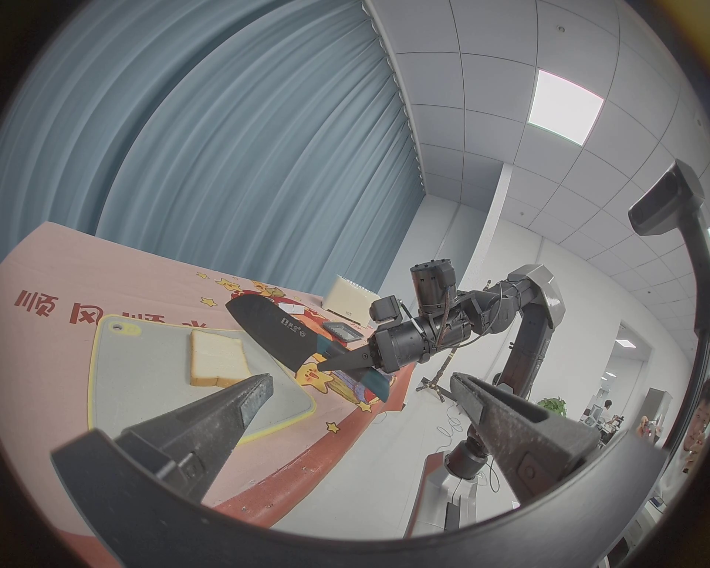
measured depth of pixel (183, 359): 0.18 m
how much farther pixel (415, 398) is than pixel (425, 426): 0.53 m
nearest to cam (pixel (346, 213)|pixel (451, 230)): pixel (346, 213)
